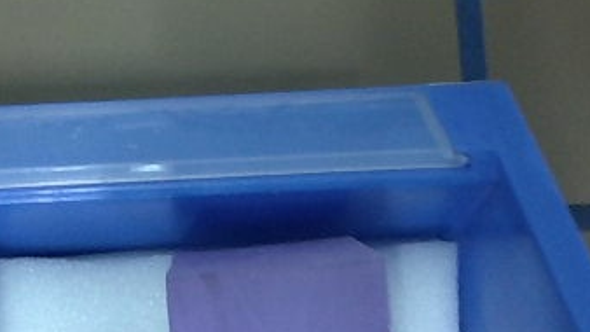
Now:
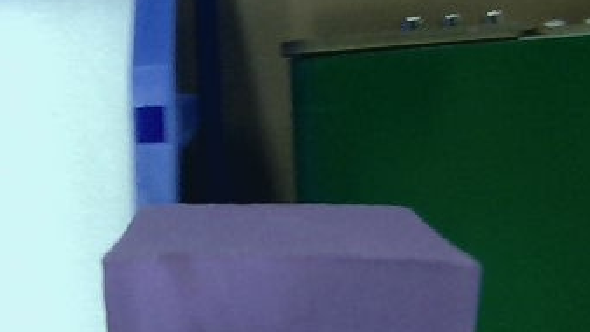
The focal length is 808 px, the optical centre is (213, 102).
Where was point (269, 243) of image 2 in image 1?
out of view
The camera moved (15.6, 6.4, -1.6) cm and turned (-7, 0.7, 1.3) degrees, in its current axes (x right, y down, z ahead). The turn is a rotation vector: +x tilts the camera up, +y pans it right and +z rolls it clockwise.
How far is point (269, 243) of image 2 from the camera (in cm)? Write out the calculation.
Same point in image 1: out of view, so can't triangulate
Estimated depth ≈ 13.3 cm
